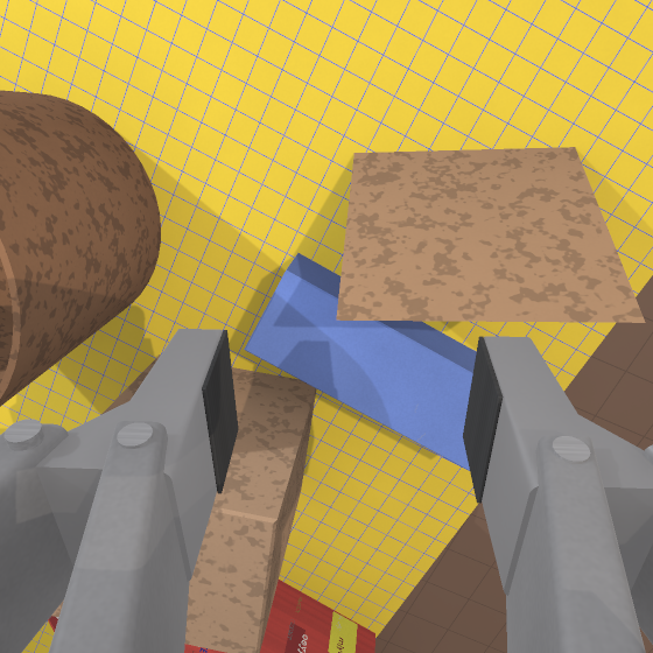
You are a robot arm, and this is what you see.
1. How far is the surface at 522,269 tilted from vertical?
26 deg.
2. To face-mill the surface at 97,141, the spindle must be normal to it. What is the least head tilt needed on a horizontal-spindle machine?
1 deg.
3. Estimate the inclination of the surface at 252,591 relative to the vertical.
90 deg.
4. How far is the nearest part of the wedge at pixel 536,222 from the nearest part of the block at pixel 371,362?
1.0 cm.
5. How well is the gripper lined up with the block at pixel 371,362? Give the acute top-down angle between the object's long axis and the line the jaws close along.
28 deg.
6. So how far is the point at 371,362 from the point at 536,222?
6.8 cm.
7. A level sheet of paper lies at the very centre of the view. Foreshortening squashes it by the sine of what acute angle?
68 deg.
